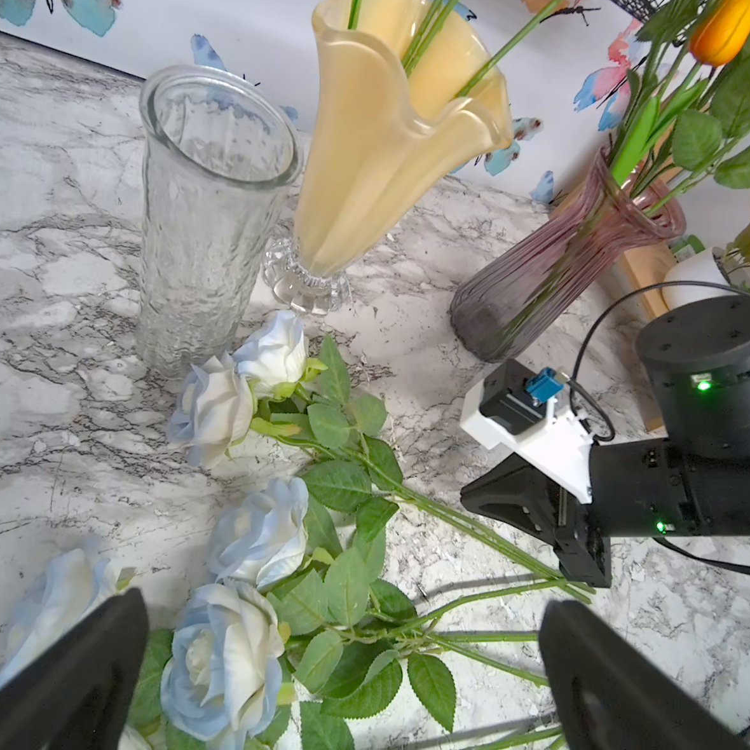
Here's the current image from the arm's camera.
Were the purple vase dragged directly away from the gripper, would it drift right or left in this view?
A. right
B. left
A.

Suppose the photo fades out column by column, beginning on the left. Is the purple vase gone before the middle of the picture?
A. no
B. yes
A.

